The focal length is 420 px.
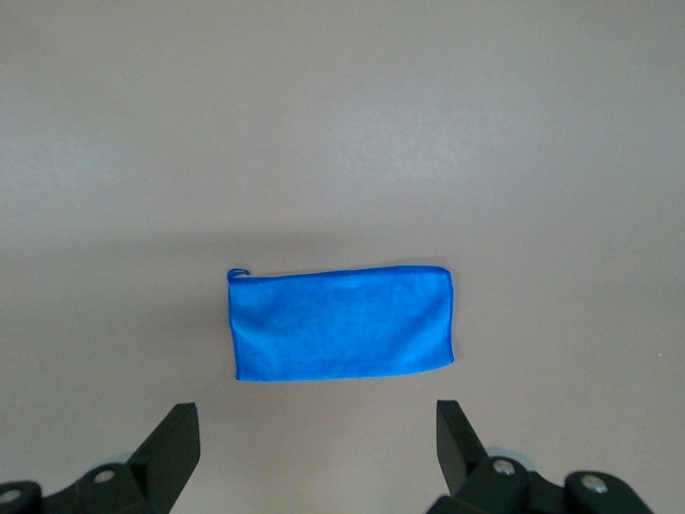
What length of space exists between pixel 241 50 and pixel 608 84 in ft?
1.480

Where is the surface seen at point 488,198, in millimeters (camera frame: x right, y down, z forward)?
(184, -77, 530)

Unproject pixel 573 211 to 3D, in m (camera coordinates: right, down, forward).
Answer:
(0.295, -0.061, 0.532)

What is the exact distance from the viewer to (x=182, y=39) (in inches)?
19.66

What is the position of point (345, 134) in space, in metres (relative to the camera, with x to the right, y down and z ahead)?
(0.000, -0.155, 0.518)

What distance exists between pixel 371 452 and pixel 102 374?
1.312 feet

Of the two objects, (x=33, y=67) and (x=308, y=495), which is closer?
(x=33, y=67)

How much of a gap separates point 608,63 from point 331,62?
1.106 ft

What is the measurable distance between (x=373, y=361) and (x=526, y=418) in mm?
236

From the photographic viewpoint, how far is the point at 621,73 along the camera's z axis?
50.0cm

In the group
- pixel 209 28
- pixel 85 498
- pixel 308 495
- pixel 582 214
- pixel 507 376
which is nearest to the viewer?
pixel 85 498

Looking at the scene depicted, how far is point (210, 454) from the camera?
0.601 metres

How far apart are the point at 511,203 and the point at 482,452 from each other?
0.467 metres

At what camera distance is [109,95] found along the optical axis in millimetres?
513

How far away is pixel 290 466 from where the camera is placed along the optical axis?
60.3cm

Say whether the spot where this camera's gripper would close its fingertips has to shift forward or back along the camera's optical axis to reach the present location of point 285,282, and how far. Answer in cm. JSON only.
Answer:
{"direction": "forward", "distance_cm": 38.6}

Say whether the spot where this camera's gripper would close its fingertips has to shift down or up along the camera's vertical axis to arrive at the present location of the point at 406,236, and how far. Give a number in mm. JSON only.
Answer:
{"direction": "up", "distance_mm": 89}

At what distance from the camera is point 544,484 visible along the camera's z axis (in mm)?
105

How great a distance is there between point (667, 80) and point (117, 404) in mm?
841

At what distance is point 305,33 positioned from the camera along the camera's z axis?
49.7 cm

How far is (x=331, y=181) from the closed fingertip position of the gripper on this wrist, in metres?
0.398

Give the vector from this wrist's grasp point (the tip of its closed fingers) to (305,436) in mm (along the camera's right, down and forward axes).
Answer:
(-46, 196, 431)

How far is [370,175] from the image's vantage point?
20.72 inches

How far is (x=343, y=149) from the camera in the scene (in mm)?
521

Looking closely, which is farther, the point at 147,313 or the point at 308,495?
the point at 308,495

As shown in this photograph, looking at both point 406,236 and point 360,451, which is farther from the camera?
point 360,451

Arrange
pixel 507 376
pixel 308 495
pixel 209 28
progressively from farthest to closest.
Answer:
pixel 308 495, pixel 507 376, pixel 209 28
